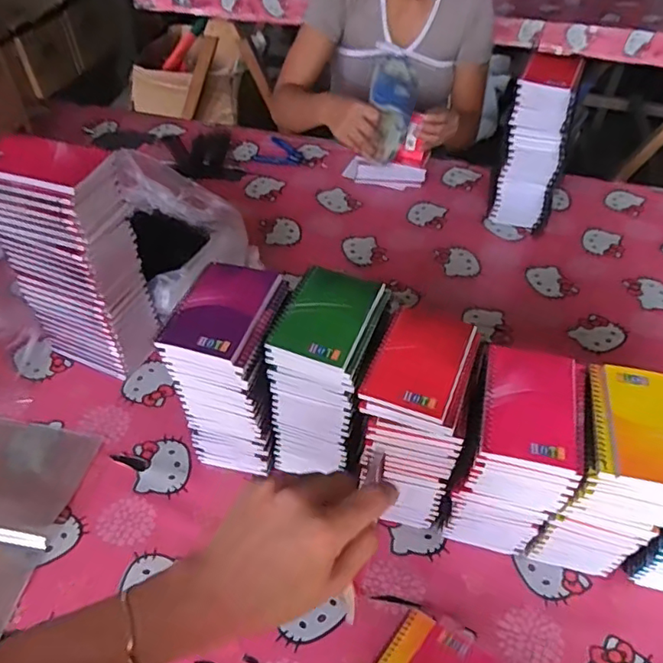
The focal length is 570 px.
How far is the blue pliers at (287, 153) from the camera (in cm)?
118.4
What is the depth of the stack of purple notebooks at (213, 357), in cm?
64.6
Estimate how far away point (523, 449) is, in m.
0.55
